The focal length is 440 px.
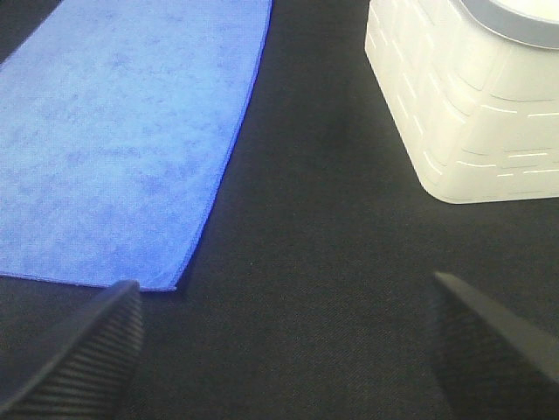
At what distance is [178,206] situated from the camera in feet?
1.29

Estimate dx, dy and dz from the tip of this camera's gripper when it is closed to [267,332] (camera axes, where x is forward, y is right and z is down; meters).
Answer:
(0.209, -0.009, 0.072)

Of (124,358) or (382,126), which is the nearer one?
(124,358)

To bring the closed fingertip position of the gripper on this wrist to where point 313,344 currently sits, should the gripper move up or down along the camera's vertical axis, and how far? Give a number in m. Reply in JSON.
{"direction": "down", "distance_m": 0.079}

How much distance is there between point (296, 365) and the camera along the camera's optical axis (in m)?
0.31

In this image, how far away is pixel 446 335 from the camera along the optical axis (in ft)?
0.35

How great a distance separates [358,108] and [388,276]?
0.680 ft

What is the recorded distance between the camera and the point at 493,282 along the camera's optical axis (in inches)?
13.97

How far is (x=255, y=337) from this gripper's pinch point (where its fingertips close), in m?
0.22

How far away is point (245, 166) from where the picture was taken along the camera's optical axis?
0.43 m

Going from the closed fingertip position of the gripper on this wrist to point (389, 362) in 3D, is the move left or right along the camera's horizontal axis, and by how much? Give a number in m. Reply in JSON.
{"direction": "right", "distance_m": 0.079}

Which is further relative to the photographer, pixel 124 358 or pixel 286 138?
pixel 286 138

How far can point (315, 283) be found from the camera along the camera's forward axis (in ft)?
1.16

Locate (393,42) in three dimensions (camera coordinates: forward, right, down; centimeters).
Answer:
(42.7, 11.0, -14.8)

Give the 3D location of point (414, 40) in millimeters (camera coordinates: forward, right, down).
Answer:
(376, 115, -131)

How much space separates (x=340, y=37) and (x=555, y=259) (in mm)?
365

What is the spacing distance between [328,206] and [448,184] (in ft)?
0.34

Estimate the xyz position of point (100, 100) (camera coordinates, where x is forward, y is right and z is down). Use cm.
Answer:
(48.2, -19.7, -10.4)

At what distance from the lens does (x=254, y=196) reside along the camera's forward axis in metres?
0.41

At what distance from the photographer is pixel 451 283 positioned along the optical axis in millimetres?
109

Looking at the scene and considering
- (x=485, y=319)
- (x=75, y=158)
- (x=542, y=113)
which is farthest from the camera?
(x=75, y=158)

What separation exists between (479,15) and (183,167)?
0.909 ft

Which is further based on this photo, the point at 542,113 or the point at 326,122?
the point at 326,122

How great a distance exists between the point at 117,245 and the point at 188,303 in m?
0.08

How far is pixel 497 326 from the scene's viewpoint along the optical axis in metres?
0.09

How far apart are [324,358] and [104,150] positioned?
0.29 metres

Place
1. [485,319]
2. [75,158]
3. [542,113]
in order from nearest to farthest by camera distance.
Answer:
[485,319]
[542,113]
[75,158]
